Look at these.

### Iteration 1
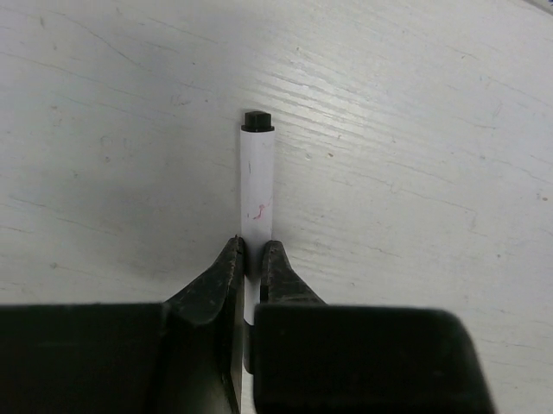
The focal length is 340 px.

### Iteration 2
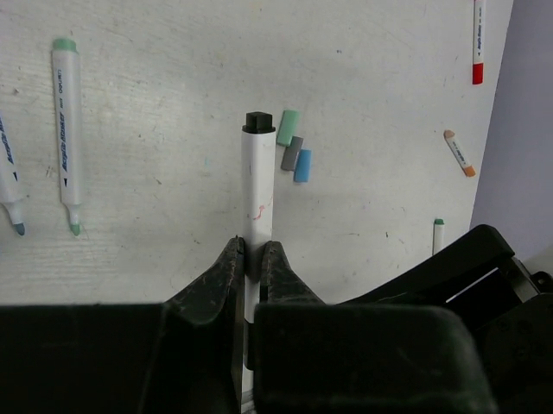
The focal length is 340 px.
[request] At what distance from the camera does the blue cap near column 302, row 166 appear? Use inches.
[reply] It's 12.4 inches away.
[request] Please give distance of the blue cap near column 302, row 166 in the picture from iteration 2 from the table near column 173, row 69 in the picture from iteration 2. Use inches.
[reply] Straight line: 5.5 inches.
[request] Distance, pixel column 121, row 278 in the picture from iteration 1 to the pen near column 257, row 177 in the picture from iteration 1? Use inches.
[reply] Roughly 3.0 inches in a straight line.
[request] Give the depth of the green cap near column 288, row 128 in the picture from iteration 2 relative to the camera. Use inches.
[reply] Maybe 11.7 inches.
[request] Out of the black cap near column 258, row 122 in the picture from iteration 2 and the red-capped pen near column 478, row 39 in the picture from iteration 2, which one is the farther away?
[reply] The red-capped pen is more distant.
